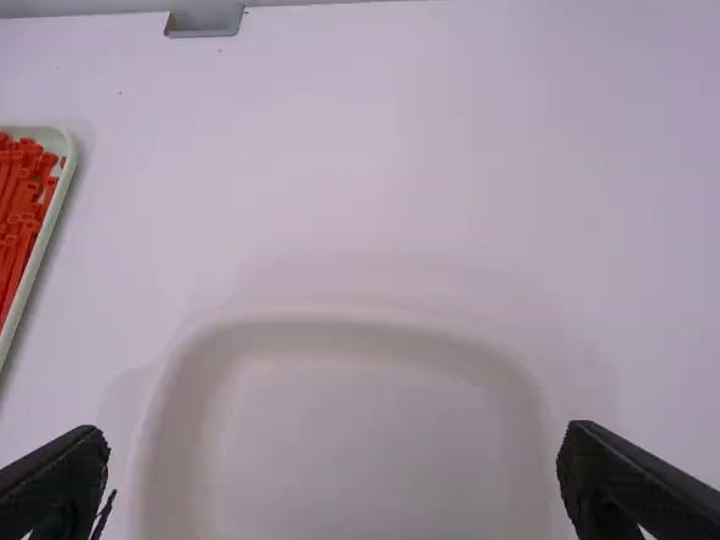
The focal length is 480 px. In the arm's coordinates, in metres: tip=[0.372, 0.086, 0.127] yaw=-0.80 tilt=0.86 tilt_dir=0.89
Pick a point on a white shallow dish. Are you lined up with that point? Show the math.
White shallow dish: at (316, 433)
Spot straight below the gripper: (383, 466)
Gap right in the image ≈ -0.033 m
Gap up in the image ≈ 0.016 m
Image right, in the arm's axes = (cos(yaw), sin(yaw)) = (cos(-0.80), sin(-0.80)) = (0.697, -0.717)
Image up, in the arm's axes = (-sin(yaw), cos(yaw)) = (0.717, 0.697)
Move = gap right × image right + gap up × image up = -0.033 × (0.697, -0.717) + 0.016 × (0.717, 0.697) = (-0.012, 0.035) m
Target = tip + move = (0.372, 0.086) + (-0.012, 0.035) = (0.360, 0.121) m
Length of the move = √((-0.012)² + 0.035²) = 0.037 m
Lined up (within 0.02 m)? 0.037 ≥ 0.02, so no
